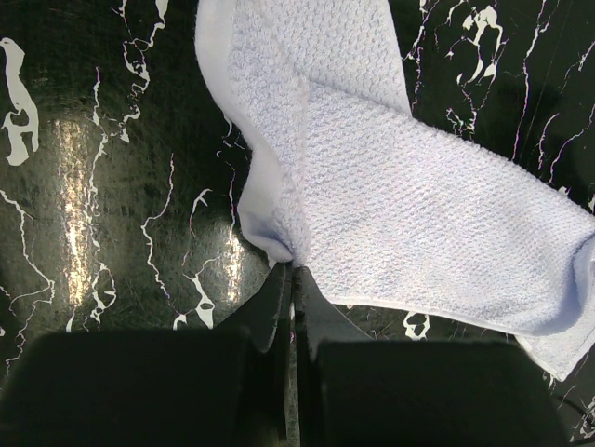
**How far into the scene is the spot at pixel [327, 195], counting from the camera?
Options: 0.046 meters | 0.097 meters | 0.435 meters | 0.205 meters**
0.205 meters

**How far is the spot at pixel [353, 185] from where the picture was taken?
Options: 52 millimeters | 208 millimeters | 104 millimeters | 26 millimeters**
208 millimeters

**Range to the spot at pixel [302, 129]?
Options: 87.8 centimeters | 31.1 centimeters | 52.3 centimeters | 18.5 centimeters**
18.5 centimeters

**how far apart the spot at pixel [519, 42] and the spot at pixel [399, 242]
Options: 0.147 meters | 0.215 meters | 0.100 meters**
0.147 meters

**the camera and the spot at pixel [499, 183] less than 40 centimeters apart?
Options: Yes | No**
Yes

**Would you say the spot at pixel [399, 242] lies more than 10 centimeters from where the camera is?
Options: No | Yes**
Yes

